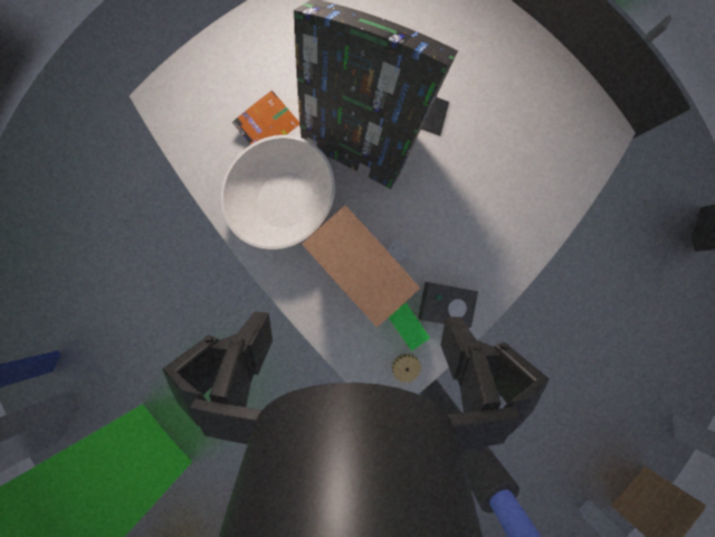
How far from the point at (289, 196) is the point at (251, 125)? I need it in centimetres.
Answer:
14.3
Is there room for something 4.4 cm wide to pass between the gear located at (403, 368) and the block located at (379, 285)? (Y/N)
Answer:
Y
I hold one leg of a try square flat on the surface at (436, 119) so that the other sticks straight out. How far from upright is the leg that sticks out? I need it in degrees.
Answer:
0
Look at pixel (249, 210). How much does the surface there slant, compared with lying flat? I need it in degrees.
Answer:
41
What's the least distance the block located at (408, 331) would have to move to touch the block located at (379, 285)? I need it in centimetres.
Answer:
1.1
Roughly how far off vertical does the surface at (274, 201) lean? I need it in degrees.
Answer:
90
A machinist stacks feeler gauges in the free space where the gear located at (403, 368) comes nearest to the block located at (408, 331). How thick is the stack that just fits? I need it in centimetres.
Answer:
1.3
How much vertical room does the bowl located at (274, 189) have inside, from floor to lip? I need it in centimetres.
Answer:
5.8
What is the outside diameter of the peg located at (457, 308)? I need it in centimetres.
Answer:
2.9
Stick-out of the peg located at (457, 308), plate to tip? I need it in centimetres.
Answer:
0.6
